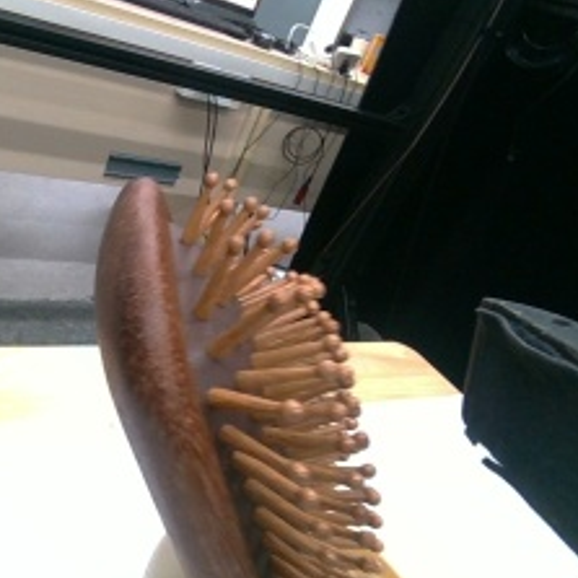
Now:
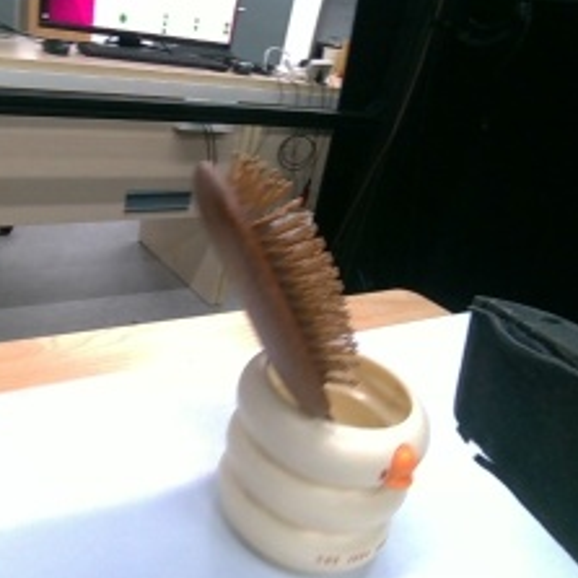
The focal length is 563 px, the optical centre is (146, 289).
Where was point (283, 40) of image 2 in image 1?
[312, 19]
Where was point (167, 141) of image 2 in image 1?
[164, 105]
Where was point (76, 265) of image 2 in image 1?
[45, 221]
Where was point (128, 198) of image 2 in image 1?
[110, 160]
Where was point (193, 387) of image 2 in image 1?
[109, 470]
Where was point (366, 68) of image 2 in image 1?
[398, 68]
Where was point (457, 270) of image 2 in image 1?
[445, 306]
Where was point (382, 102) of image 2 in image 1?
[408, 109]
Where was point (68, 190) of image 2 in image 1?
[45, 139]
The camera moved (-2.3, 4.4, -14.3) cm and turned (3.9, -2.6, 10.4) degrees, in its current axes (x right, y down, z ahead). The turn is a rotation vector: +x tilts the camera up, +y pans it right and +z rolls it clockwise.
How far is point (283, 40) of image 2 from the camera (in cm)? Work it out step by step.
Match in image 1: (312, 19)
Lens distortion: small
Without the rotation = (312, 19) rotated by (-3.9, 2.6, -10.4) degrees = (287, 35)
Parallax in y = 35 − 40 = -5 px, too small to triangulate
Depth ≈ 484.8 cm
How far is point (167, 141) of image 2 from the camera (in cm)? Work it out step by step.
Match in image 1: (164, 105)
Lens distortion: small
Without the rotation = (164, 105) rotated by (-3.9, 2.6, -10.4) degrees = (159, 144)
Parallax in x = 159 − 167 = -8 px, too small to triangulate
Depth ≈ 152.5 cm
